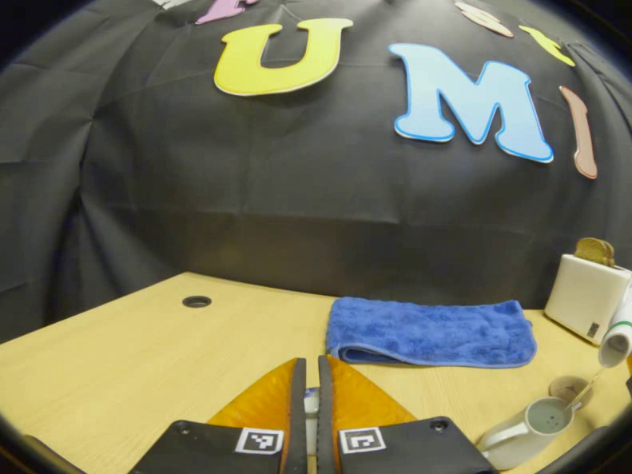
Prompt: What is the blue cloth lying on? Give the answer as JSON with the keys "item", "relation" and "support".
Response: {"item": "blue cloth", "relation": "on", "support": "wooden table"}

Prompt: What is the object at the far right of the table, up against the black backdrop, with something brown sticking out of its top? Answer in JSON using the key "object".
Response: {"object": "white toaster"}

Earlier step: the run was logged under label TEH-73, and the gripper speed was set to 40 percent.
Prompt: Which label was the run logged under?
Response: Label TEH-73

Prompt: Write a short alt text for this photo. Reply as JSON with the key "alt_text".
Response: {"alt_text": "A robot gripper over a light wooden table with several household items, in front of a black cloth backdrop decorated with colourful letters"}

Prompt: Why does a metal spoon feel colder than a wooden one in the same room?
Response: Metal conducts heat away from your hand faster than wood does.

Prompt: What's the camera depth reading for the point at (311, 411)?
Response: 8.3 centimetres

Prompt: From the viewpoint of this shot, is the surface at (241, 360) under 50 centimetres away?
Response: yes

